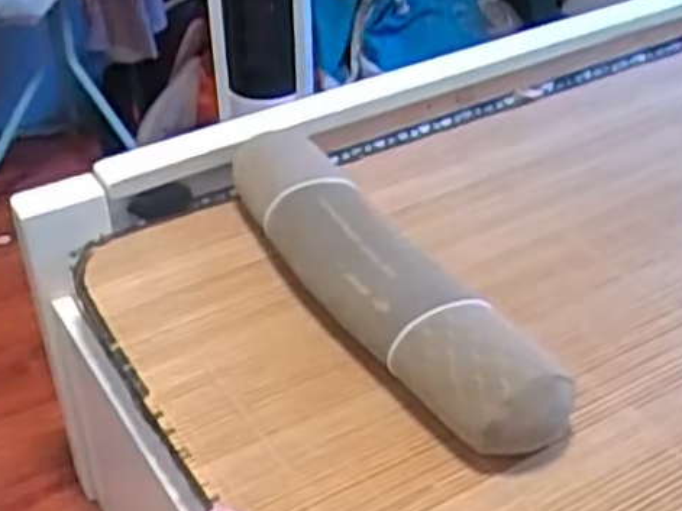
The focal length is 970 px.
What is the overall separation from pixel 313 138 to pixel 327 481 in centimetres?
50.8

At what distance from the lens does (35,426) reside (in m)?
1.444

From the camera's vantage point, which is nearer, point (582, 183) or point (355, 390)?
point (355, 390)

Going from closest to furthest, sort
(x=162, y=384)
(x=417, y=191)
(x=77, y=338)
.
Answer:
(x=162, y=384)
(x=77, y=338)
(x=417, y=191)

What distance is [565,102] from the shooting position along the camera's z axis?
1381 mm

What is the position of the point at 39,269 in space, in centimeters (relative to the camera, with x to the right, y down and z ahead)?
(-34.3, 1.6, 109.5)

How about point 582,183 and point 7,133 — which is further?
point 7,133

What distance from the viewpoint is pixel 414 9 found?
193.0 cm

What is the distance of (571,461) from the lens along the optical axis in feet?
2.773

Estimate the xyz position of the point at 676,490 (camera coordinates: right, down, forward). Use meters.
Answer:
(0.281, 0.197, 0.824)

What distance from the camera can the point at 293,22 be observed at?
161.5cm

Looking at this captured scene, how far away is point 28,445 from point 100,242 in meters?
0.482

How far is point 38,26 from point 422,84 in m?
0.808

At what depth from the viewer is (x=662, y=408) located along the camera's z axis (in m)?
0.904

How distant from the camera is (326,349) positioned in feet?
3.137

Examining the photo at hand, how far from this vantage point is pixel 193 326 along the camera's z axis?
982mm

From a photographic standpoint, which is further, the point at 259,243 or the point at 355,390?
the point at 259,243

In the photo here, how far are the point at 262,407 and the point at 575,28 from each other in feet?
2.705

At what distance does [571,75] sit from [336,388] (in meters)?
0.718

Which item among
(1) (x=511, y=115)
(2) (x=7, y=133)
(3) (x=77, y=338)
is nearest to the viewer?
(3) (x=77, y=338)

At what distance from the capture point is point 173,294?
1.016 meters

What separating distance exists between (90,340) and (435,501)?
17.08 inches

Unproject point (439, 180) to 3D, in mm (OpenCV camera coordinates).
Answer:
(122, -94, 1215)
